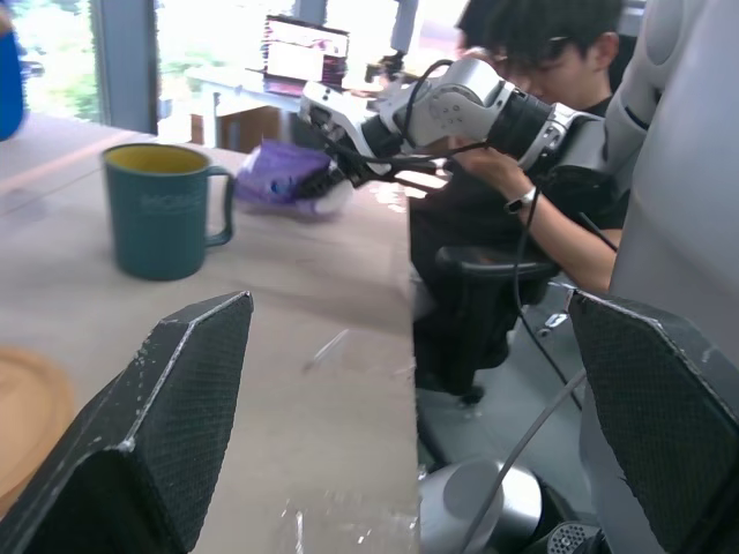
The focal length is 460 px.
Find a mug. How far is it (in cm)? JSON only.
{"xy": [142, 207], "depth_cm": 31.7}
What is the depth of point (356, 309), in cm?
37.8
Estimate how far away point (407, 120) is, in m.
0.42
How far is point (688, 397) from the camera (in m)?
0.07
